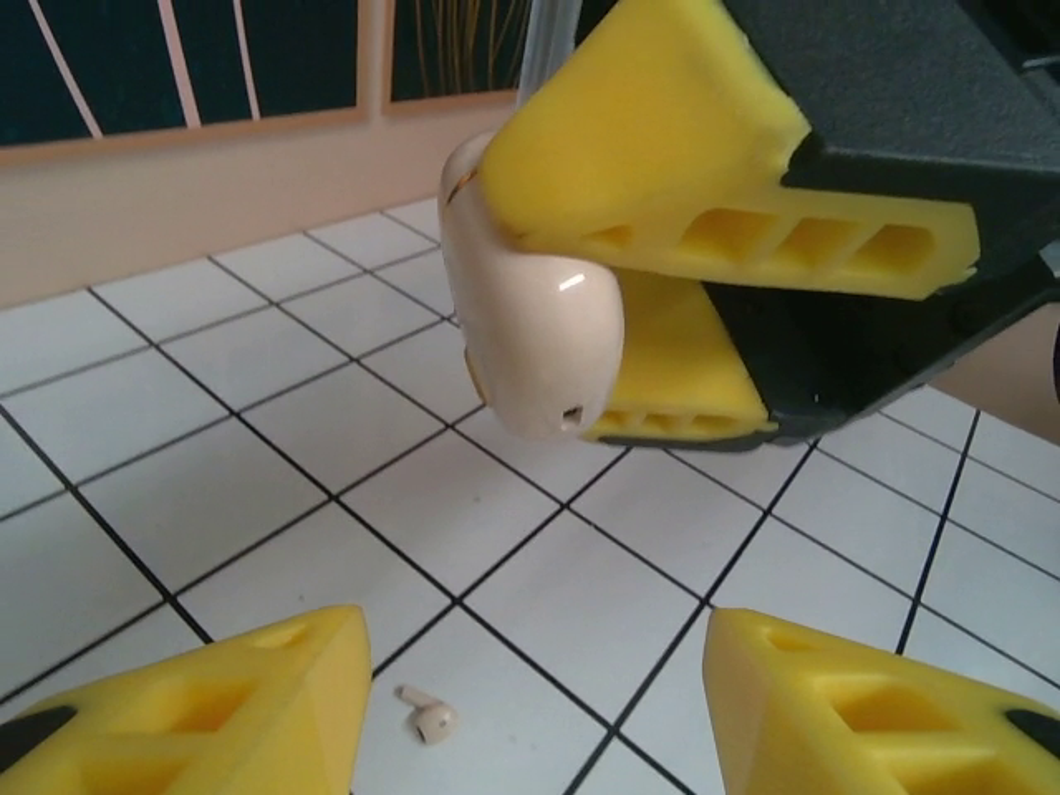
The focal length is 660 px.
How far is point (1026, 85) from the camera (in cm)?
7.9
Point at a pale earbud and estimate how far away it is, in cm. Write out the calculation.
Pixel: (434, 716)
Endpoints: (411, 686), (446, 738)
Size in pixels = √((446 - 411)² + (738 - 686)²) = 63 px
Real size ≈ 2.8 cm
Distance = focal length × real size / size in pixels = 660 × 2.8 / 63 = 29.3 cm
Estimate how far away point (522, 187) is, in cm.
8.4
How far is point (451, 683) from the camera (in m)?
0.310
